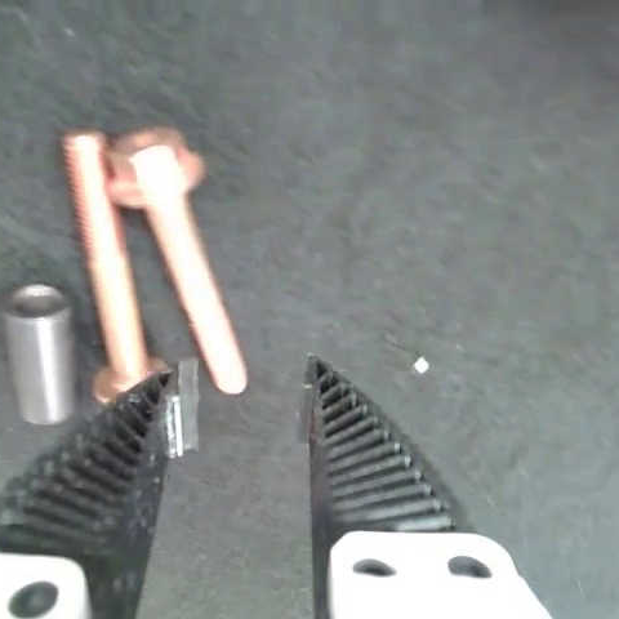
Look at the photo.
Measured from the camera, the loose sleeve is 6 inches away.
